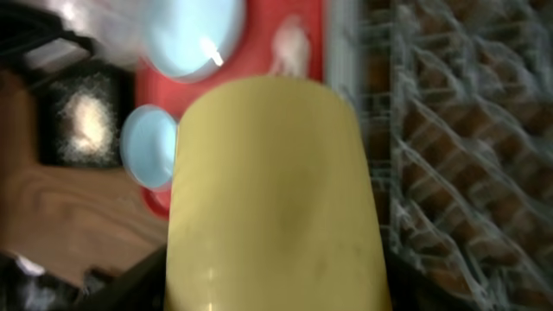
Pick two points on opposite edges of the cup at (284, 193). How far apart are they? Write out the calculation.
Actual span ≈ 6.1 cm
Edges: (172, 193), (372, 193)
Span in pixels = 372 - 172 = 200 px
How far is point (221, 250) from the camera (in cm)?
6.7
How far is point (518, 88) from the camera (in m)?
0.249
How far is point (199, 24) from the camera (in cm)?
40.5
